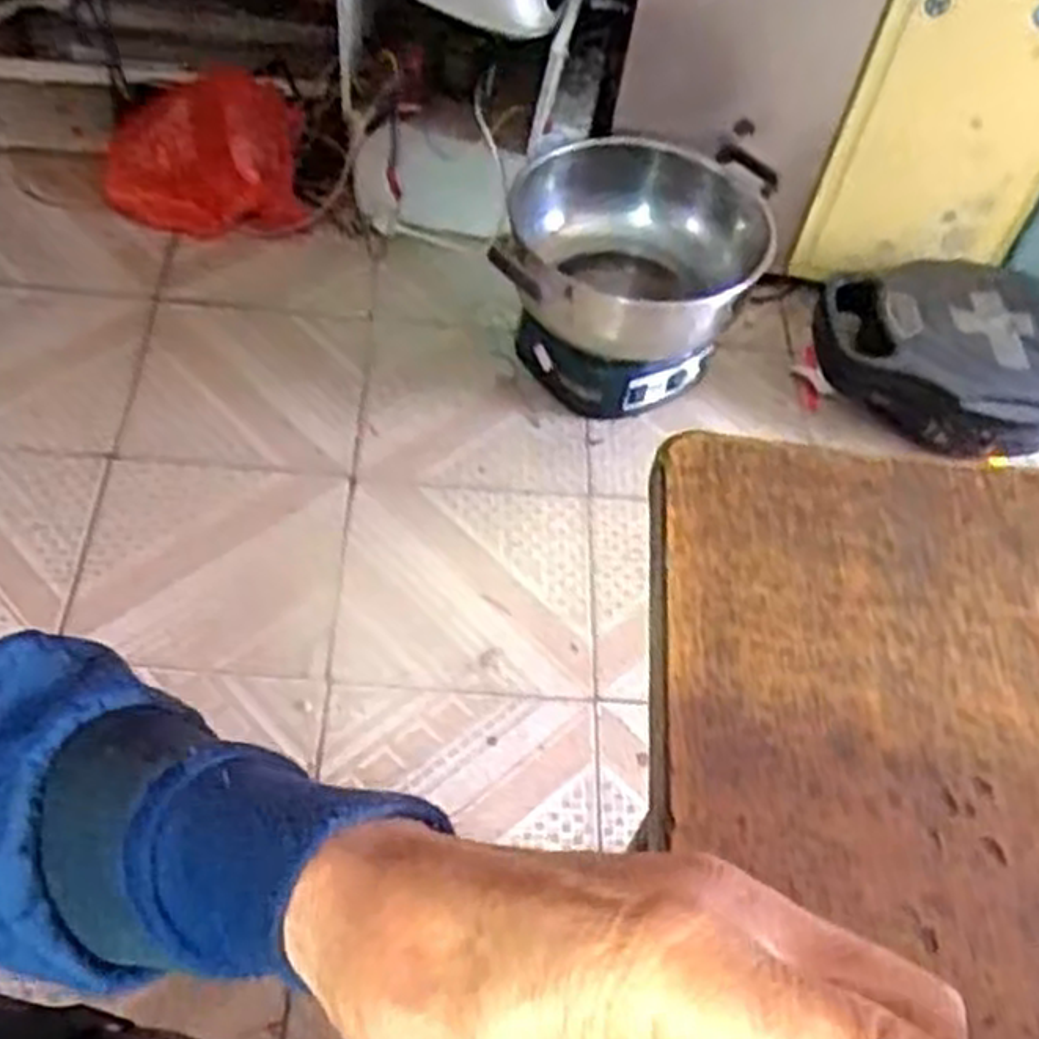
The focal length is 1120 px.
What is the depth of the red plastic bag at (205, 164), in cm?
166.1
